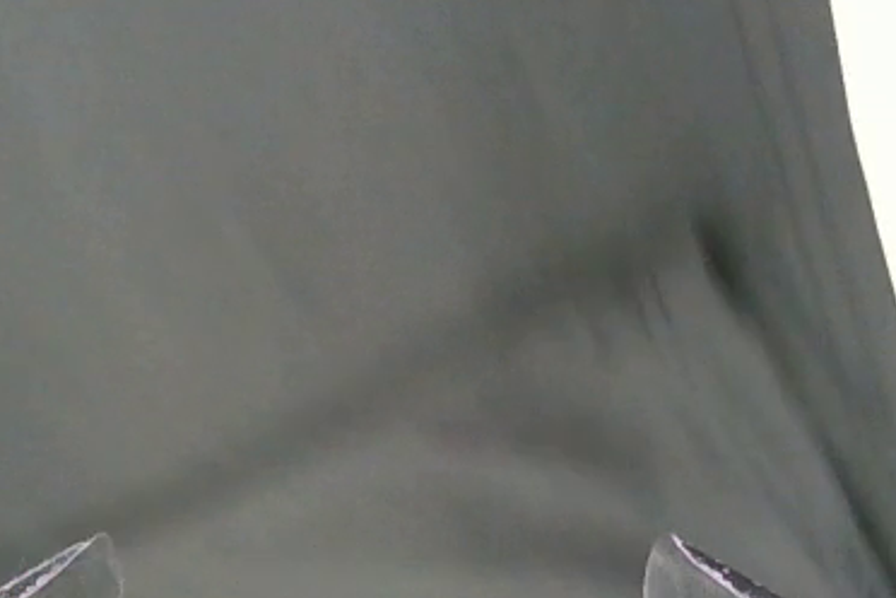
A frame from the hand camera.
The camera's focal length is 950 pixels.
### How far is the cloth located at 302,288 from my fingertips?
12 cm

